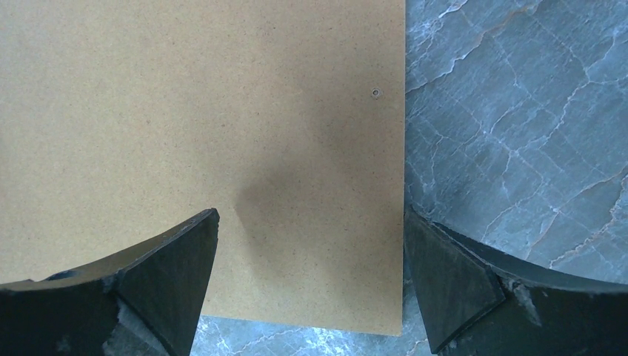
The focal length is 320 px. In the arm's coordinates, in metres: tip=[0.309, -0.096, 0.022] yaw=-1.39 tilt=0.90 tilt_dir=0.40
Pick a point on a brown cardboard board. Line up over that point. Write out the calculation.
Brown cardboard board: pixel (186, 107)
Going straight down, the gripper lands at: (317, 211)
Error right in the picture ≈ -0.074 m
Error up in the picture ≈ 0.057 m
Picture right, in the arm's axes = (cos(yaw), sin(yaw)) = (cos(-1.39), sin(-1.39)) = (0.180, -0.984)
Picture up, in the arm's axes = (-sin(yaw), cos(yaw)) = (0.984, 0.180)
Move = error right × picture right + error up × picture up = -0.074 × (0.180, -0.984) + 0.057 × (0.984, 0.180) = (0.043, 0.083) m
Goal = tip + move = (0.309, -0.096) + (0.043, 0.083) = (0.352, -0.013) m
Distance to move = √(0.043² + 0.083²) = 0.093 m
Lined up already (within 0.02 m)? 0.093 ≥ 0.02, so no
